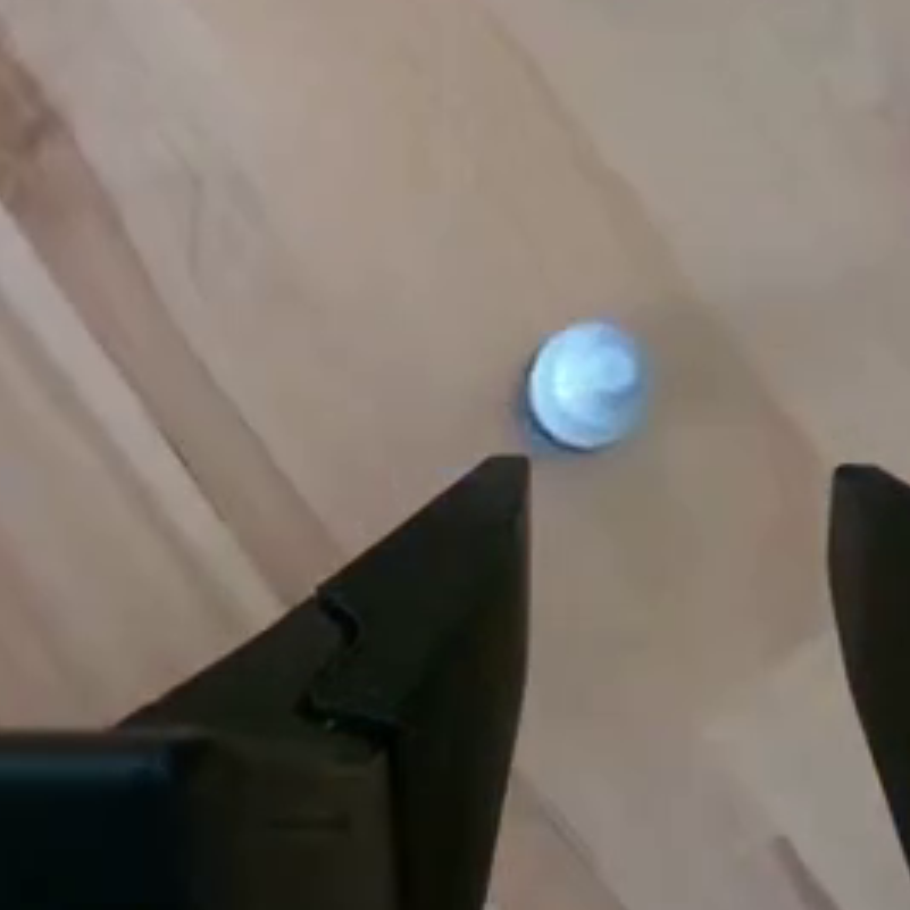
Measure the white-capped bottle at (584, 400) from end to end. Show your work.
True size ≈ 1.9 cm
Edge pixels: (584, 322), (584, 451)
Size in pixels = 451 - 322 = 129 px
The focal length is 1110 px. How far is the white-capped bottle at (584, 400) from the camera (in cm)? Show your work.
Depth = focal length * true size / size in pixels = 1110 * 1.9 / 129 = 16.3 cm
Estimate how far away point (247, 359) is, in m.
0.19
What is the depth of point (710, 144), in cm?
20.8
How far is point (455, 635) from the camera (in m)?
0.07
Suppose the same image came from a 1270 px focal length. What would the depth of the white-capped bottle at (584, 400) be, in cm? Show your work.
Depth = focal length * true size / size in pixels = 1270 * 1.9 / 129 = 18.7 cm
